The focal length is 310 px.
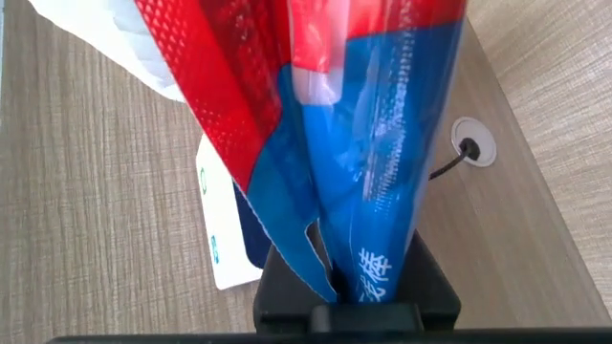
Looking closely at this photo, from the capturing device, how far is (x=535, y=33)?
335 millimetres

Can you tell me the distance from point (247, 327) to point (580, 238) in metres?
0.335

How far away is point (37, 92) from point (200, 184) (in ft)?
0.408

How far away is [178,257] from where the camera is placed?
200mm

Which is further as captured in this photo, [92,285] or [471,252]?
[471,252]

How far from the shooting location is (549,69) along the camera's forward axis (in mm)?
324

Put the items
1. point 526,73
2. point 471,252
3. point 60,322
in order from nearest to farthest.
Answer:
point 60,322
point 471,252
point 526,73

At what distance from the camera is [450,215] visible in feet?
0.926

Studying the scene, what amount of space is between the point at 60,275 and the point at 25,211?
44 mm

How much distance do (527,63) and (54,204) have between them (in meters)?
0.447

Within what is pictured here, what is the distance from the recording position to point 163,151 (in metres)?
0.221

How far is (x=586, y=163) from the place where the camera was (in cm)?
30.2

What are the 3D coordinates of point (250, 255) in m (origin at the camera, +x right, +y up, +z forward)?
(-0.029, -0.044, 0.159)

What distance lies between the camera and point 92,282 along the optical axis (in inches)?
7.12

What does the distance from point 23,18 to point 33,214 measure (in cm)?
14.5

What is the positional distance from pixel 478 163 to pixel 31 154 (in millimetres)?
365

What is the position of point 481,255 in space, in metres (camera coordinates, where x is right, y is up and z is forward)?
(0.155, -0.077, 0.278)

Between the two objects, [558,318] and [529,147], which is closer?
[558,318]

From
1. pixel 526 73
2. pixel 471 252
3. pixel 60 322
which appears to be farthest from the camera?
pixel 526 73

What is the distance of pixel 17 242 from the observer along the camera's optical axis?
0.176 meters

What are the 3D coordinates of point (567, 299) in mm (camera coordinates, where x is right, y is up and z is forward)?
(243, -122, 291)

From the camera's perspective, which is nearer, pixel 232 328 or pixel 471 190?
pixel 232 328

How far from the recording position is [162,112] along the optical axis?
9.09 inches
